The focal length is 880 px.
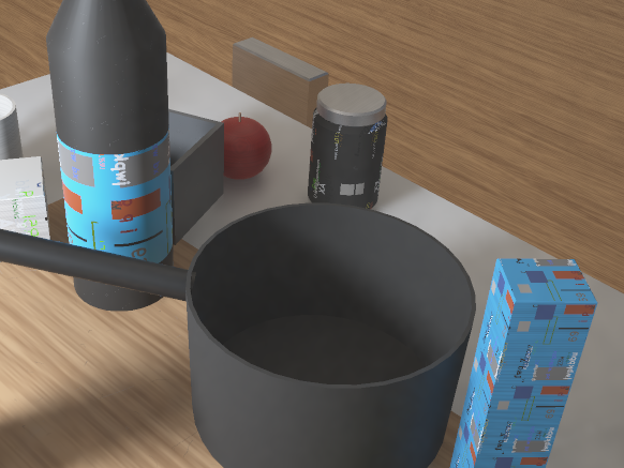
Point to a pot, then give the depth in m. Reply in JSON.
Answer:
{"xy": [302, 326], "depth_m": 0.740}

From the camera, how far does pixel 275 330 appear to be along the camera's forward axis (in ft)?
2.407

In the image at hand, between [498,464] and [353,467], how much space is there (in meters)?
0.092

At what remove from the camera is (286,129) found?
1.025 metres

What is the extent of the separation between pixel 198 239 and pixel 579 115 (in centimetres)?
188.7

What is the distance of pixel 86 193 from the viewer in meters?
0.679

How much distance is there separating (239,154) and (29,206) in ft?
0.729

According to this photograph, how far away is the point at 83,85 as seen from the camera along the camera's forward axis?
623 millimetres

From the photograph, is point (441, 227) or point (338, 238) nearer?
point (338, 238)

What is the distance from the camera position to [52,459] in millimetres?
616

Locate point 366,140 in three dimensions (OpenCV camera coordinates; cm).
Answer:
(5.1, -8.8, 83.2)

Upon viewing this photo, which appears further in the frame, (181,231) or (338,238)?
(181,231)

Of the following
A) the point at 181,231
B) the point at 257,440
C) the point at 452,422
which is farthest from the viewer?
the point at 181,231

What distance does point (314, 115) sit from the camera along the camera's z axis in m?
0.848

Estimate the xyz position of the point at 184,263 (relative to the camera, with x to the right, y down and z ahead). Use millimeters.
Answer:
(-117, 28, 804)

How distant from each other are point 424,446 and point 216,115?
0.556 meters

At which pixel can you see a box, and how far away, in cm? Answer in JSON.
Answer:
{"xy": [518, 387], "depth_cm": 52.0}

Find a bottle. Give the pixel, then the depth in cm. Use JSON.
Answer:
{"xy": [112, 116], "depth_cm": 63.7}

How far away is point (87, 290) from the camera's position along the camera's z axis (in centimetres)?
74.2

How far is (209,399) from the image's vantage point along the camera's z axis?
0.595m
